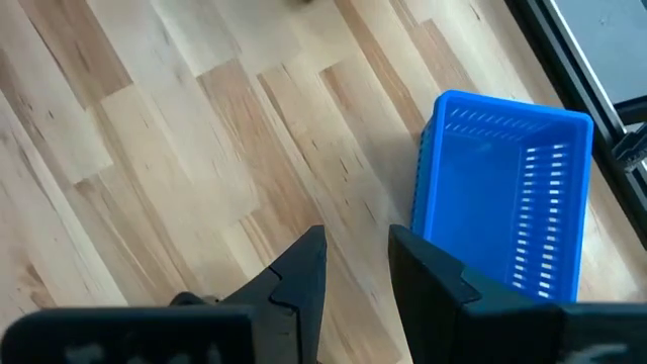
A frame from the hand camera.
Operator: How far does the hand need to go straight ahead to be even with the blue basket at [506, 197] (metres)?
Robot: 0.173 metres
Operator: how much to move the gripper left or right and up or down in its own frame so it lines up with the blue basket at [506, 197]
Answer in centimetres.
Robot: 14.9 centimetres to the right; 5.9 centimetres down
